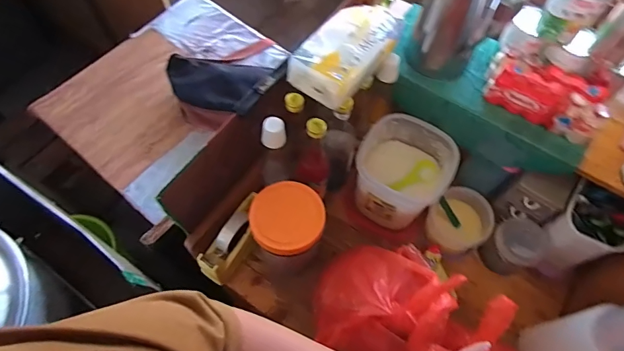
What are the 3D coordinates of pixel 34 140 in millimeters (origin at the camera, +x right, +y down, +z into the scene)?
(-958, -120, 1377)

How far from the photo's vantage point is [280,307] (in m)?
0.77

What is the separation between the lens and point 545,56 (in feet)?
2.28

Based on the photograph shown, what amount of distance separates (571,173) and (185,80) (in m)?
0.88

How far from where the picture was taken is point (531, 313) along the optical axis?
2.588ft

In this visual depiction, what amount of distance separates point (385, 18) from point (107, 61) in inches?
33.79

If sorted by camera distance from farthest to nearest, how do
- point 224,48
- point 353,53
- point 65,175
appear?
1. point 65,175
2. point 224,48
3. point 353,53

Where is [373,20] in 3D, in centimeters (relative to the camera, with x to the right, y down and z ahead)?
(10.0, -25.4, 65.0)

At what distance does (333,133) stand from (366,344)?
35.6 cm

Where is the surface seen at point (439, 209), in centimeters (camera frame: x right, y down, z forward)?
(25.7, 6.9, 80.6)

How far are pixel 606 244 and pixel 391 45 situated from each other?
48.9cm

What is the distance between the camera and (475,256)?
0.81 m

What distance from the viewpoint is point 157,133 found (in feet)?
3.42

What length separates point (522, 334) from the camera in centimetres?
74.6

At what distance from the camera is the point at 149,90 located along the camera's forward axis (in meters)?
1.08

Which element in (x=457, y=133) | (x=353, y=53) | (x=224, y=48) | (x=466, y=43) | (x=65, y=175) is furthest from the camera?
(x=65, y=175)

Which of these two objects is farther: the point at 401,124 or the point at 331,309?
the point at 401,124

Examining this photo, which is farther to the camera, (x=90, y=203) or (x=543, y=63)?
(x=90, y=203)

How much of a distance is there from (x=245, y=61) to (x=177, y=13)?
1.027 feet

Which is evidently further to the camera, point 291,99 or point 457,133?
point 457,133

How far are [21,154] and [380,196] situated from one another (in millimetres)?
1300

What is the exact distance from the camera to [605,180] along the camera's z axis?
0.74 meters

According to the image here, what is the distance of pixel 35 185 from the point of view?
1358mm
